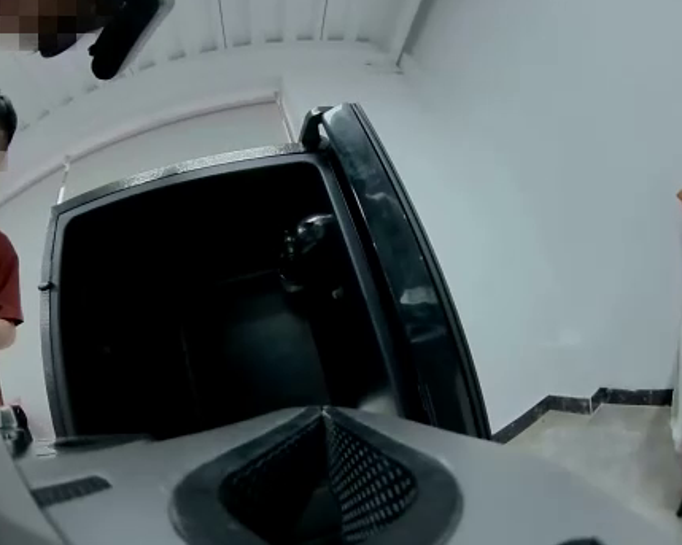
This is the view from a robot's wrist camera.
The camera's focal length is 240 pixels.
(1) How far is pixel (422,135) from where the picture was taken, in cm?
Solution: 143.6 cm
